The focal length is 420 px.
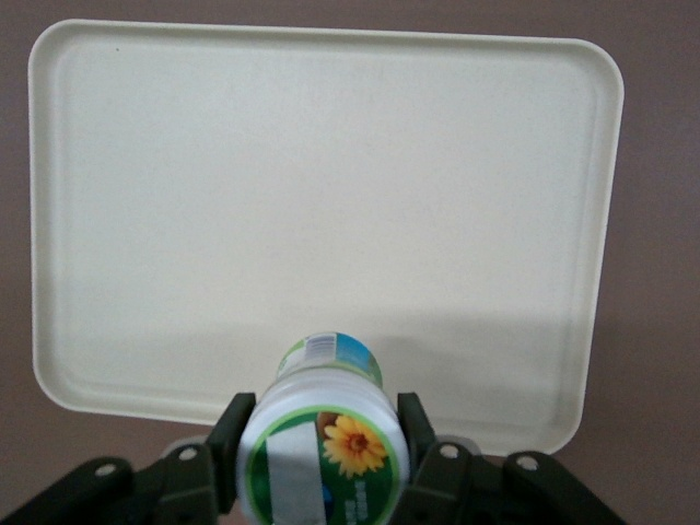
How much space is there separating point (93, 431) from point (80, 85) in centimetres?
25.0

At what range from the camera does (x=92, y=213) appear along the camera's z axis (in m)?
0.295

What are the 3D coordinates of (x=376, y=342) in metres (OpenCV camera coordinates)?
(0.015, 0.055, 0.290)

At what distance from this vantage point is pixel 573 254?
27.5 centimetres

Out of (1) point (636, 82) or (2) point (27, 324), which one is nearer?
(1) point (636, 82)

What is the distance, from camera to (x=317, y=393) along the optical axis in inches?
4.89

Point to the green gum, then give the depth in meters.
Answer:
(323, 443), 0.123 meters

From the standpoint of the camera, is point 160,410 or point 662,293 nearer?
point 662,293

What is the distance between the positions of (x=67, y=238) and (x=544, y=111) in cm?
33.7

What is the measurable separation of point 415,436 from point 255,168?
0.220 m

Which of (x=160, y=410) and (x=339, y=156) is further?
(x=160, y=410)

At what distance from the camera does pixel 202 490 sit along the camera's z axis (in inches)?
3.49

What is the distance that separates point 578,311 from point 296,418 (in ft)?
0.745

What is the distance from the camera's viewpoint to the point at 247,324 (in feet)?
0.969

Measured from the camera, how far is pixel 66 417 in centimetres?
31.4

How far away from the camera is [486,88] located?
0.269m

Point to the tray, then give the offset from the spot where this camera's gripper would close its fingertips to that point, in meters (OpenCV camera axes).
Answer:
(327, 197), offset (-0.009, -0.097, 0.128)

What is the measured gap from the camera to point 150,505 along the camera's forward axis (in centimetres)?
8.5

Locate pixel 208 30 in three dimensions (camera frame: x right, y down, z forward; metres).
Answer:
(-0.096, -0.152, 0.272)
